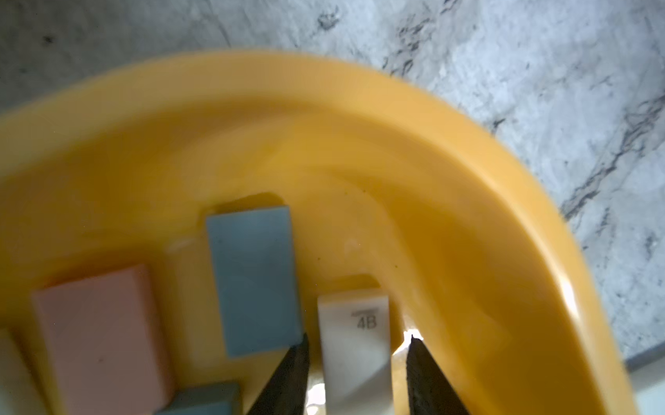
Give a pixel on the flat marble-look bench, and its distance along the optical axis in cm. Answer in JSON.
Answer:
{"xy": [537, 43], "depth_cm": 8.8}

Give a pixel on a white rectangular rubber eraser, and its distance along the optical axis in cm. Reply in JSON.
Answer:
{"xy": [355, 365], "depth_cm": 8.2}

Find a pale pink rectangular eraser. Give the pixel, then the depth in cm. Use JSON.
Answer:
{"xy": [99, 349], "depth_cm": 7.9}

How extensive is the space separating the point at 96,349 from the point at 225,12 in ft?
0.33

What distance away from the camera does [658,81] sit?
91 mm

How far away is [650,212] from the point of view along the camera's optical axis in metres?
0.10

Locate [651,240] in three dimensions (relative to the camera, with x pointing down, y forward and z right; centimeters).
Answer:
(1.3, 9.9, 13.3)

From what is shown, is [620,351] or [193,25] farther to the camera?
[620,351]

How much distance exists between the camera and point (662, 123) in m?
0.09

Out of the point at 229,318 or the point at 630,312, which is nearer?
the point at 229,318

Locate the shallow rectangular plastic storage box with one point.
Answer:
(476, 207)

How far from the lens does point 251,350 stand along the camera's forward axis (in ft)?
0.27

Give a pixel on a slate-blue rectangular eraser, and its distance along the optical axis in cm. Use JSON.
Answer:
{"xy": [252, 280], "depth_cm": 8.1}

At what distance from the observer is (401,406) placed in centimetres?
9.7

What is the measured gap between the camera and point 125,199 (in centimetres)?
8.2

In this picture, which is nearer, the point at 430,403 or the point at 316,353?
the point at 430,403

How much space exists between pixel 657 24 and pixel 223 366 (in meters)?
0.20

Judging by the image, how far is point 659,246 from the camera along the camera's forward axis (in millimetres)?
99

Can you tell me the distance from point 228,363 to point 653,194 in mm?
175

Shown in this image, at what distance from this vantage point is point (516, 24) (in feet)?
0.28

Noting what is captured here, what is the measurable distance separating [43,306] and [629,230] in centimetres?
20.0

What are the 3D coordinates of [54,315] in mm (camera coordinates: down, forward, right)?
(27, 77, -74)
